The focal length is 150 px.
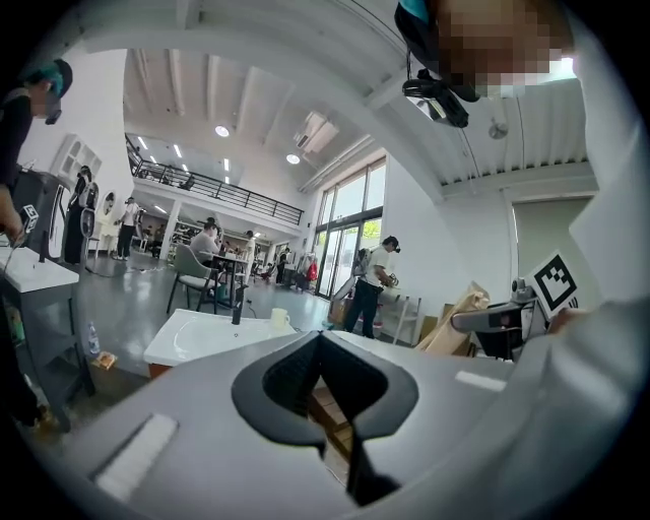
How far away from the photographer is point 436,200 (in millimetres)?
2227

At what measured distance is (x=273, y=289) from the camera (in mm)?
4666

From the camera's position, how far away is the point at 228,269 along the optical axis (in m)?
2.781

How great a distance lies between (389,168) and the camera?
132.55 inches

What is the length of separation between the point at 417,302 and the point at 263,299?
303.4cm

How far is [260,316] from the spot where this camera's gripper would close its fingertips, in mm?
2399

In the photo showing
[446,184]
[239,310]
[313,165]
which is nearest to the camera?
[239,310]

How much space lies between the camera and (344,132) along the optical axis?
4289mm

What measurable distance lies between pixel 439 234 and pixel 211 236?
391.4 cm

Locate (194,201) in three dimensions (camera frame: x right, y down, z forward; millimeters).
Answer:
(-4882, -2180, 4773)

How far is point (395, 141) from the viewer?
137.6 cm

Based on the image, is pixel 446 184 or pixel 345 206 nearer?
pixel 446 184

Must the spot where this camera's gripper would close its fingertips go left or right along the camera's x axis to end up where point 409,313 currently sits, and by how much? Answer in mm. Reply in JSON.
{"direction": "right", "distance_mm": 1454}

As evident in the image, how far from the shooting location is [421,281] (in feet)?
7.571

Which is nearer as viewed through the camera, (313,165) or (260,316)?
(260,316)

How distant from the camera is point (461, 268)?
1.813 m

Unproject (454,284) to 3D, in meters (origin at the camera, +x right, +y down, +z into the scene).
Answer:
(2.016, 0.411, 1.857)

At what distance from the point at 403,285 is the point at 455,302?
929mm

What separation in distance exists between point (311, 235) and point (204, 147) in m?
6.229

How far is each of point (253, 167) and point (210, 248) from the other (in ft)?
19.052

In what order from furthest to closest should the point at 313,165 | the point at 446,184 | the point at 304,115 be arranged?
the point at 313,165
the point at 304,115
the point at 446,184

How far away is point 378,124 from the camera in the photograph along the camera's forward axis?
122.4 centimetres

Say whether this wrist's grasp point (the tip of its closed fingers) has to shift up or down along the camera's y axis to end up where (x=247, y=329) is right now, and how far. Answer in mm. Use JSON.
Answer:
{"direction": "down", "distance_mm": 308}

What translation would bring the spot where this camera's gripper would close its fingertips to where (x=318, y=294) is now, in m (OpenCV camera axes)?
(-0.080, 1.256, 5.292)

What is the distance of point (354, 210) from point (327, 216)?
1644 mm

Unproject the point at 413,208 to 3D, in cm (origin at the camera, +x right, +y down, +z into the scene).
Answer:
(184.5, -96.8, 267.9)

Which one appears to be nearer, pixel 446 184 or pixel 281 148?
pixel 446 184
